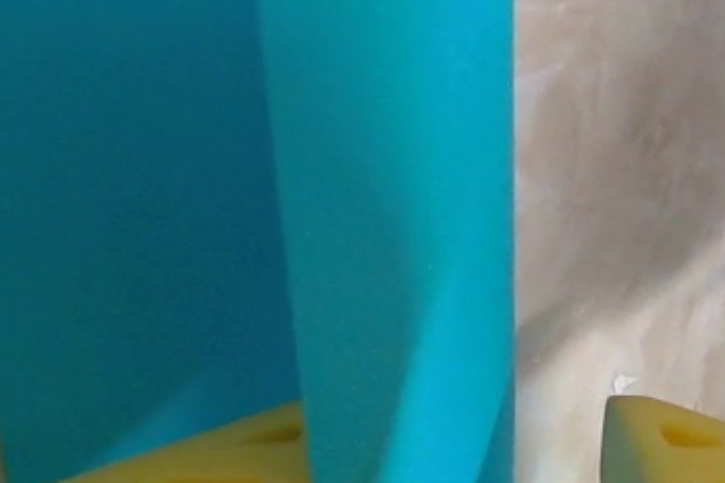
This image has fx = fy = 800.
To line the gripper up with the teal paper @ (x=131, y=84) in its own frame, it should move 1.6 in to the left and 1.5 in up.
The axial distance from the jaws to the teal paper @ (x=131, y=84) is 0.6 in.
